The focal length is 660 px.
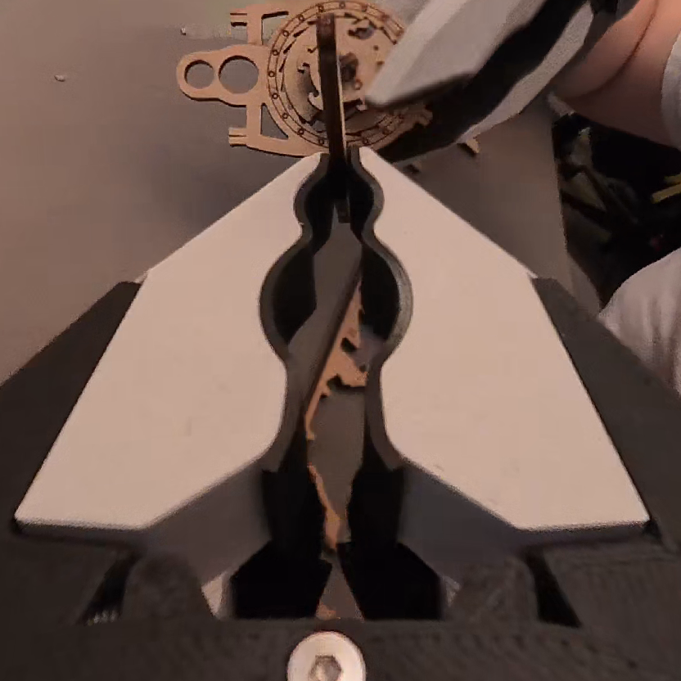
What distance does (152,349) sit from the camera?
0.09 meters

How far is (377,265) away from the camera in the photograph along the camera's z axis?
10.1cm

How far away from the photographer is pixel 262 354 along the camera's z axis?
85mm

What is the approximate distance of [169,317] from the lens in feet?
0.30

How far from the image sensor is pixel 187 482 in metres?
0.07

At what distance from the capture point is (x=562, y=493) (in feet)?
0.23

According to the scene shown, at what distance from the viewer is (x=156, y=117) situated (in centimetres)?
18.3

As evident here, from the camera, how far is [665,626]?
2.45 inches
